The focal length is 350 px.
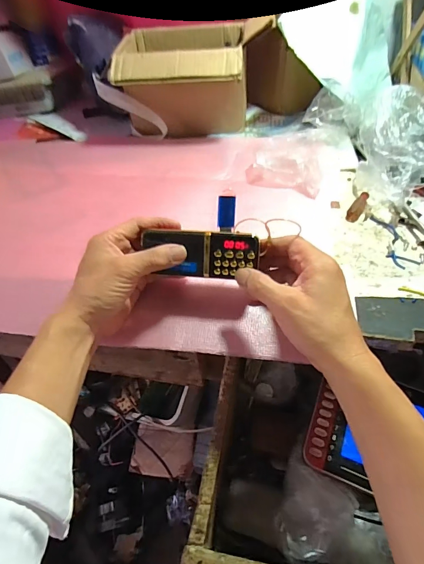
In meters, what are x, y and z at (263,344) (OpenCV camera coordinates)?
(0.051, 0.062, 0.353)

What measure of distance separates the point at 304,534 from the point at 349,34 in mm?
682

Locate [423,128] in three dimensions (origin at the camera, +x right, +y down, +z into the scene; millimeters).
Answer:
(288, -209, 482)

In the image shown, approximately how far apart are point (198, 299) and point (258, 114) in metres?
0.46

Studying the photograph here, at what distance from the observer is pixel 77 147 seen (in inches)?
25.89

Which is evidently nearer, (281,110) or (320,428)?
(320,428)

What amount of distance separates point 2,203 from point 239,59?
0.43 m

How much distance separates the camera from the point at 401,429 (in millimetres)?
252

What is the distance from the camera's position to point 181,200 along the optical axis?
0.56 metres

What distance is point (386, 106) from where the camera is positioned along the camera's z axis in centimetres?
49.0

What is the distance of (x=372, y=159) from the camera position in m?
0.51

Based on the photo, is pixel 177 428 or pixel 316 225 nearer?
pixel 316 225

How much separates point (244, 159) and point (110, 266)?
0.34 meters

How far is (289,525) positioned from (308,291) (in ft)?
0.73

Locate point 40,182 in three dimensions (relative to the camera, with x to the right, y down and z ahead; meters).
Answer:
(-0.284, -0.165, 0.587)

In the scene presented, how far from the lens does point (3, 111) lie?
0.79 m

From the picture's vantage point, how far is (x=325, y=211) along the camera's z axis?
471 millimetres

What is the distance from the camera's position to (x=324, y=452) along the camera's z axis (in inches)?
14.55

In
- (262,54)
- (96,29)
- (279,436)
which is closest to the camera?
(279,436)

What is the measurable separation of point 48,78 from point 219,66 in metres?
0.41

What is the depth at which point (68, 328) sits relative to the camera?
0.32 m

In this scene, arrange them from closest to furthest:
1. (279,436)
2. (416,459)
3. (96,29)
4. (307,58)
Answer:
(416,459), (279,436), (307,58), (96,29)

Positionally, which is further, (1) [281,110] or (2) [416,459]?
(1) [281,110]
